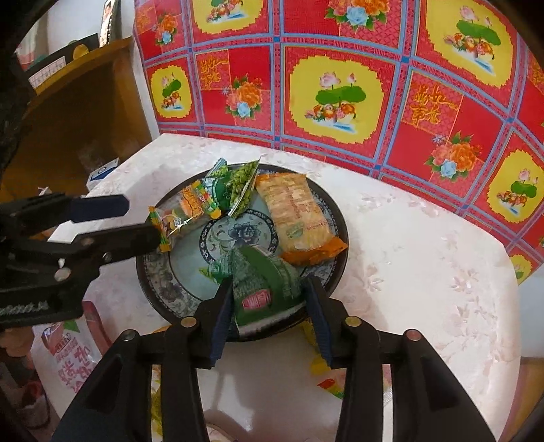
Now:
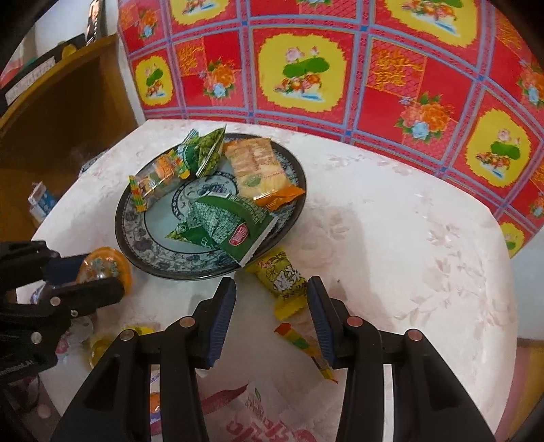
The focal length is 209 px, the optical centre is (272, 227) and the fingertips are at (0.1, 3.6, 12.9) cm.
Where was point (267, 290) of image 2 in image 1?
[308, 345]
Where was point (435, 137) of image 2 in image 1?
[461, 176]
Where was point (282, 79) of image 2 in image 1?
[314, 105]
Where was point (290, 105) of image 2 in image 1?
[320, 133]
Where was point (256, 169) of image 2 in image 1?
[297, 217]
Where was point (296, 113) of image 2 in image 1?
[326, 142]
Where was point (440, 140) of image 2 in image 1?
[466, 179]
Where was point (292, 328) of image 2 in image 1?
[334, 383]
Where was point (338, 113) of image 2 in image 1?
[369, 146]
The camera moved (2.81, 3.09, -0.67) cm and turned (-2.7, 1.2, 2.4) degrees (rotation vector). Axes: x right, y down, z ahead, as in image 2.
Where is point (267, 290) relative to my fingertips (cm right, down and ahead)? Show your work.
In image 1: (308, 345)
Lens distortion: too large to triangulate
Estimated depth ~ 13.4 cm
Right of the camera = (x - centre x) * depth / focal length = (267 - 272) * 13.4 / 209 = -0.3 cm
Down from the camera = (y - centre y) * depth / focal length = (290 - 227) * 13.4 / 209 = 4.0 cm
From the fingertips = (right, down, depth) - fingertips = (-0.3, 4.0, 13.4) - (0.1, 3.6, 12.9) = (-0.4, 0.4, 0.5) cm
If I closed now, would that point be between the fingertips? yes
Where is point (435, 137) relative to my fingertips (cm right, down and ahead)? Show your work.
In image 1: (461, 176)
Lens distortion: too large to triangulate
Estimated depth ~ 18.6 cm
Right of the camera ~ 20.5 cm
Down from the camera ~ -11.5 cm
From the fingertips = (right, down, depth) - fingertips = (20.5, -11.5, 18.6) - (0.1, 3.6, 12.9) = (20.4, -15.1, 5.7) cm
If I closed now, would that point be between the fingertips? no
